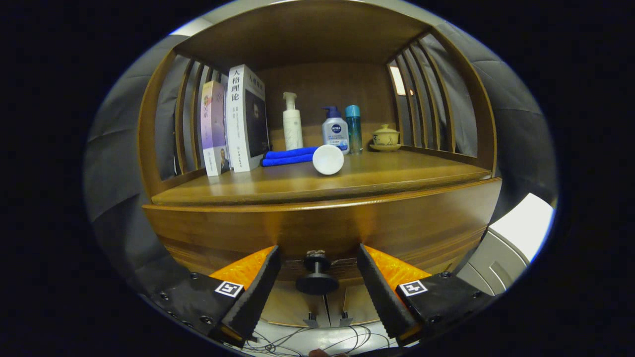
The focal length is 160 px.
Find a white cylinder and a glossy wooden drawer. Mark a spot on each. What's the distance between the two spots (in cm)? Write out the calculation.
White cylinder: at (327, 159), depth ≈ 18.9 cm
Glossy wooden drawer: at (318, 233), depth ≈ 13.3 cm
Offset in the image plane ≈ 8.2 cm
Depth offset = 18.9 - 13.3 = 5.6 cm
Distance = sqrt(offset in the image plane^2 + depth offset^2) = sqrt(8.2^2 + 5.6^2) = 9.9 cm
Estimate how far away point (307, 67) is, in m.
0.386
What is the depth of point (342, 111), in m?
0.438
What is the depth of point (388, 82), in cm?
39.7
